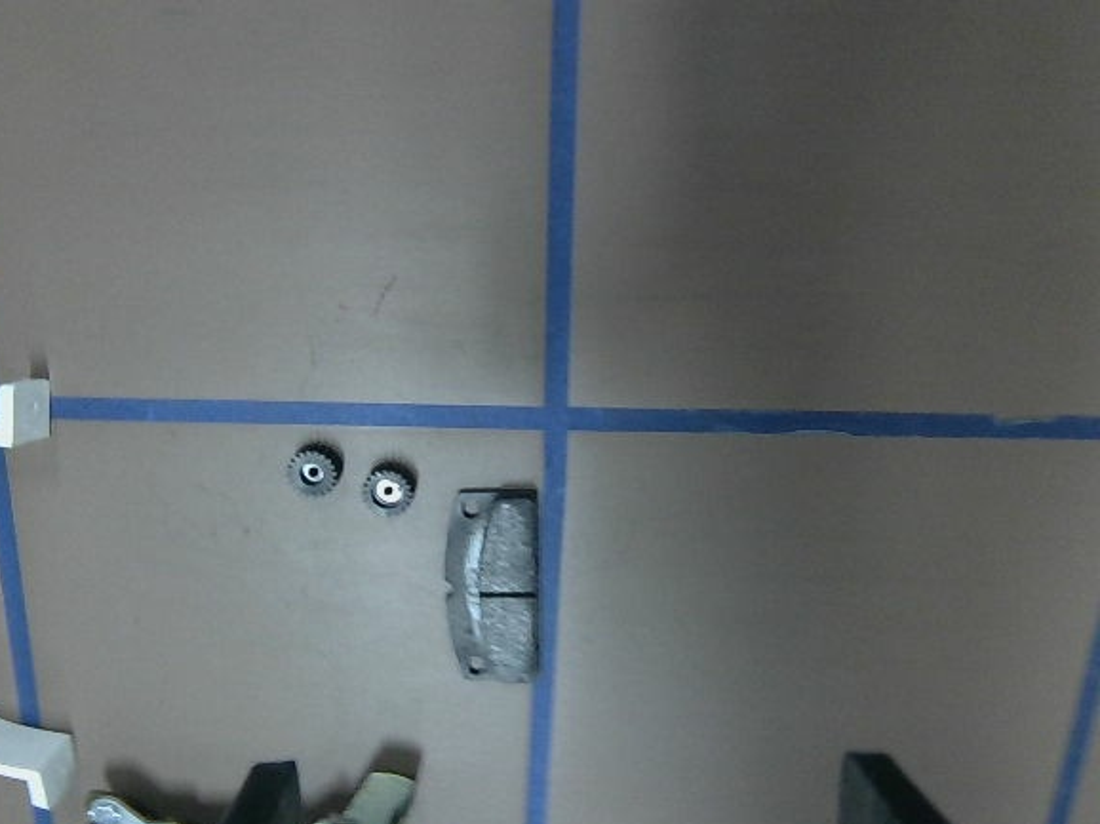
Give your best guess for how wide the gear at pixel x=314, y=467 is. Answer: approximately 0.023m
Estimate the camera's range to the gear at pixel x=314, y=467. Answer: approximately 0.375m
